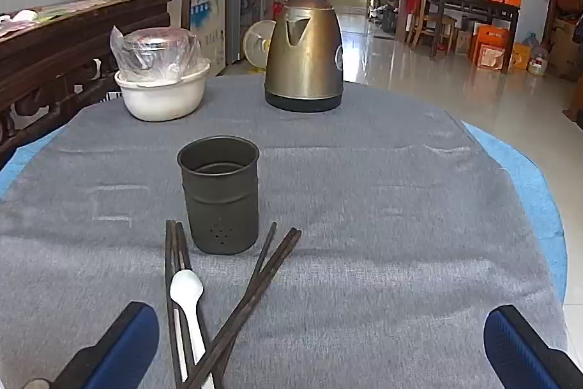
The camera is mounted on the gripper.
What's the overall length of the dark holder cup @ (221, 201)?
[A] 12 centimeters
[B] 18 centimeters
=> A
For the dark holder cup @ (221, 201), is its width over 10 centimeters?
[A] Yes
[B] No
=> B
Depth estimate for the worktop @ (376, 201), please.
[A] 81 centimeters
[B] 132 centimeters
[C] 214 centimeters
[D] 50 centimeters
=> D
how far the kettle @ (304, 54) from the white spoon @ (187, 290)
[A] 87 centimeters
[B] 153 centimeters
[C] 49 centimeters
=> C
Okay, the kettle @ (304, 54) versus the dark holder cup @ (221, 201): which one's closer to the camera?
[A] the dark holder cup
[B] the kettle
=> A
